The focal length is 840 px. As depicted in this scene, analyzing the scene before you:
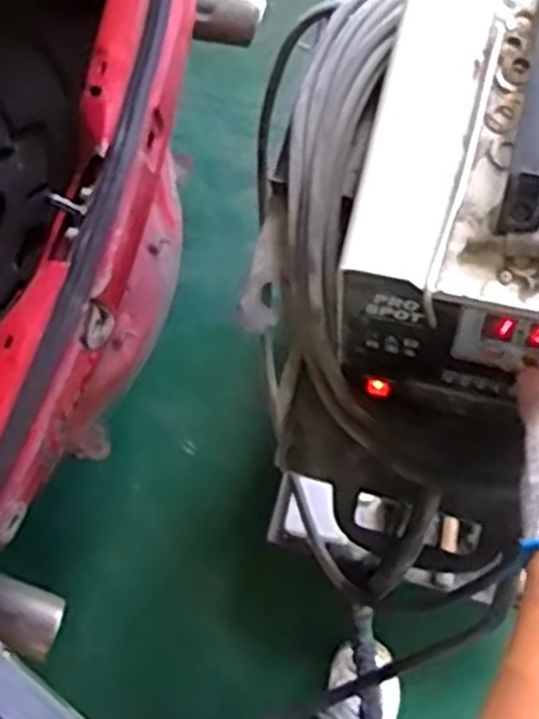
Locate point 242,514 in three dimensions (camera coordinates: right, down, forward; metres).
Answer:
(-0.045, 0.261, 1.407)

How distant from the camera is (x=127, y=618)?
1.37 m

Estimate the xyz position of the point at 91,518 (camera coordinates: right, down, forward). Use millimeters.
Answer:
(-291, 262, 1396)

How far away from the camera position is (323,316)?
67.1cm

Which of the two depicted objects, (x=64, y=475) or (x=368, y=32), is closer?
(x=368, y=32)

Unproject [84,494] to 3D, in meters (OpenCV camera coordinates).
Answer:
(-0.304, 0.224, 1.402)

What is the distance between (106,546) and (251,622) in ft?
0.88

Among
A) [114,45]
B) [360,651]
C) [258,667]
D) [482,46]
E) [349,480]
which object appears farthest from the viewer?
[258,667]

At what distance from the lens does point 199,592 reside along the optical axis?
4.544 ft

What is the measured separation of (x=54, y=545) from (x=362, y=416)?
2.885ft

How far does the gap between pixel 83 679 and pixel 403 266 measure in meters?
1.06

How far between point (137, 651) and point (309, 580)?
0.30m

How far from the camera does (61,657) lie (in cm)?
135.1

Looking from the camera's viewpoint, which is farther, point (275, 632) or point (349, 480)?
point (275, 632)

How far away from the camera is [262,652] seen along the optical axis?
1.36 m

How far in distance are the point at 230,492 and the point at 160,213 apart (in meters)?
0.52

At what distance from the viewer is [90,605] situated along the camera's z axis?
1.37 m

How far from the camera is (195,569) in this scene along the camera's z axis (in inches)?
54.64

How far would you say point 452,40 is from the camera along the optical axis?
1.894 ft

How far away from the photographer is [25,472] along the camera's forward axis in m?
0.80

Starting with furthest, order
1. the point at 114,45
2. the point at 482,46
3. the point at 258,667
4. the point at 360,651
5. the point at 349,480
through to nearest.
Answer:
the point at 258,667 → the point at 360,651 → the point at 114,45 → the point at 349,480 → the point at 482,46

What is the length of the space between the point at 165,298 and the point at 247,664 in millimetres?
629
